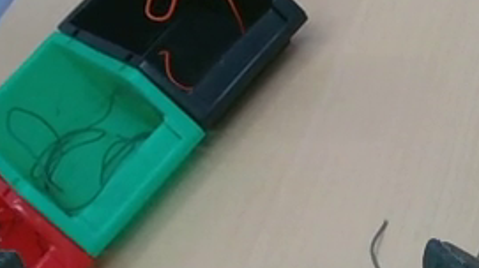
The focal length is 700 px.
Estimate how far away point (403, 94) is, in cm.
47.5
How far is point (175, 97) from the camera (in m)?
0.502
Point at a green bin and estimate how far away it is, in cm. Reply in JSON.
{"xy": [83, 136], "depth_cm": 61.6}
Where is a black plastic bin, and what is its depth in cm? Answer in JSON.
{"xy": [197, 53], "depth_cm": 61.0}
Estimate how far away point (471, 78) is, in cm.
45.7
